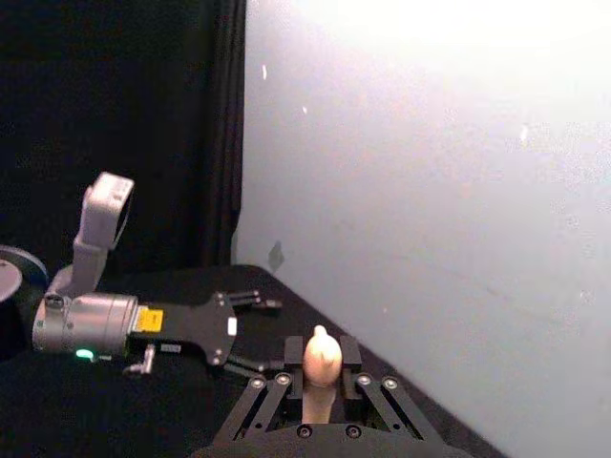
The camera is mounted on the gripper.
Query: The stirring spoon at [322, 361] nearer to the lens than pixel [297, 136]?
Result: Yes.
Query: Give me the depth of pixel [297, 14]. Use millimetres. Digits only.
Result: 740
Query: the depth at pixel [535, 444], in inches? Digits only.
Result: 16.0
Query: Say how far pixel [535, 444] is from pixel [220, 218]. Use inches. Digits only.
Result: 31.0
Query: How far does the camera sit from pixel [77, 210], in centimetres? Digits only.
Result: 84.3
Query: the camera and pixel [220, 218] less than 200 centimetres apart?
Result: Yes.
